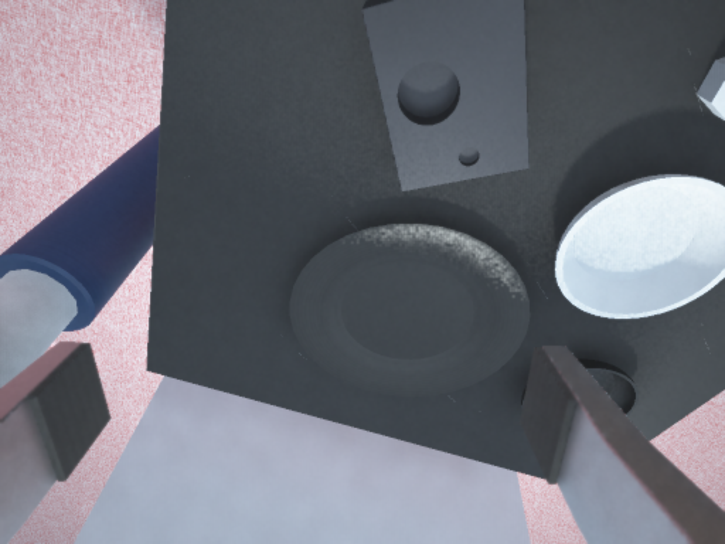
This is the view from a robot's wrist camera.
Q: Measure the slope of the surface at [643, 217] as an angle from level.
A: ~0 deg
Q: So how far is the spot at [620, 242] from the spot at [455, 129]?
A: ~16 cm
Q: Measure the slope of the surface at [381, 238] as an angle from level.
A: ~10 deg
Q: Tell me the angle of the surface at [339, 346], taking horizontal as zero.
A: ~17 deg
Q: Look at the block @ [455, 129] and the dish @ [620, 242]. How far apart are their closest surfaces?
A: ~5 cm
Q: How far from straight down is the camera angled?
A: ~39 deg
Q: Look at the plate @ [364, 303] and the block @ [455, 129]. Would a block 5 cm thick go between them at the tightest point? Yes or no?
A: No
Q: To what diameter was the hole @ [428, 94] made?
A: ~3 cm
